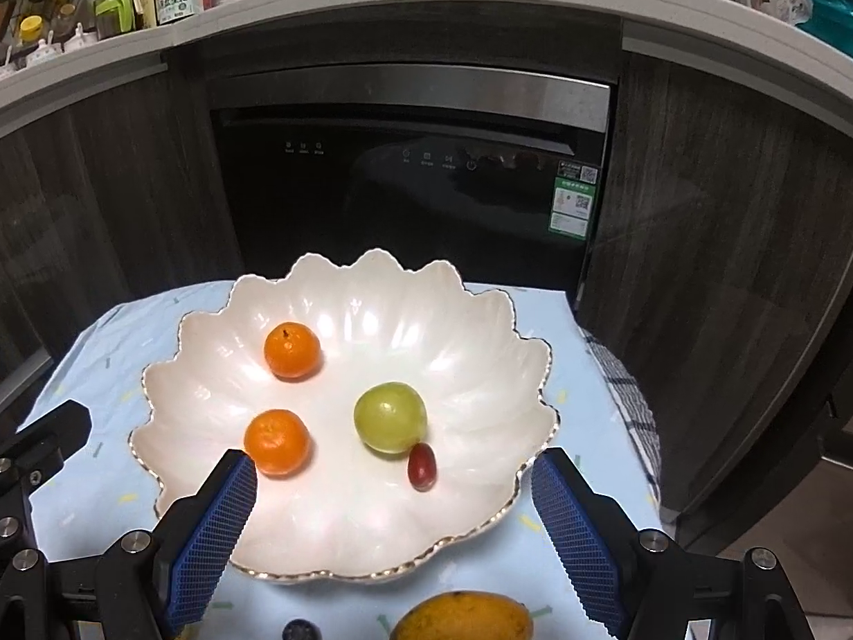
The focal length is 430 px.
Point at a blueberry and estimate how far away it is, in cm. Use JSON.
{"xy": [300, 634], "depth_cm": 19.5}
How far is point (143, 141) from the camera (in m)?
0.540
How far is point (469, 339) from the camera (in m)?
0.337
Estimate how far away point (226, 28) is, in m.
0.437
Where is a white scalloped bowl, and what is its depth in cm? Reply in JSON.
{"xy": [350, 515], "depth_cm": 25.9}
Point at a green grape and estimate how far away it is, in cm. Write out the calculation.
Position in the image: (388, 415)
Endpoints: (356, 430), (424, 407)
Size in pixels = √((424 - 356)² + (430 - 407)²) = 72 px
Physical size ≈ 4.8 cm
Distance = focal length · physical size / size in pixels = 430 · 4.8 / 72 = 28.7 cm
